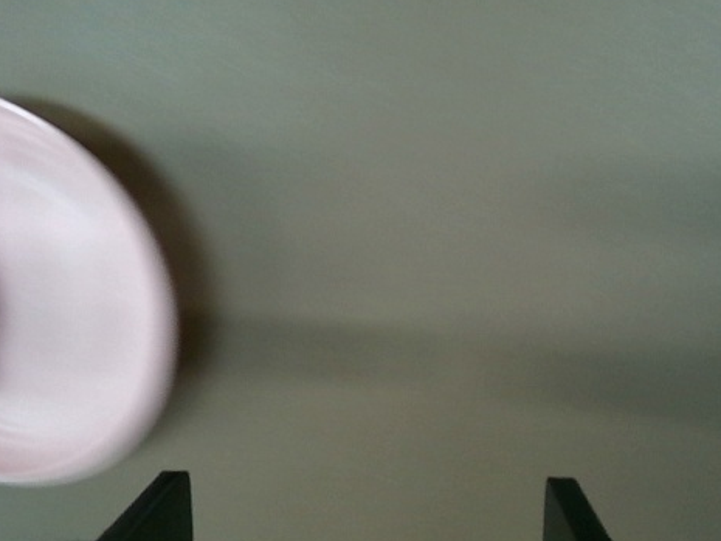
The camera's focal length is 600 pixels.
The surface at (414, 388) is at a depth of 11.7 in.
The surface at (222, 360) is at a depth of 12.3 in.
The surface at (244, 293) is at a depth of 11.8 in.
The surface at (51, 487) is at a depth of 13.8 in.
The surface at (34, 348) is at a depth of 12.8 in.
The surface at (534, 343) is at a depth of 11.0 in.
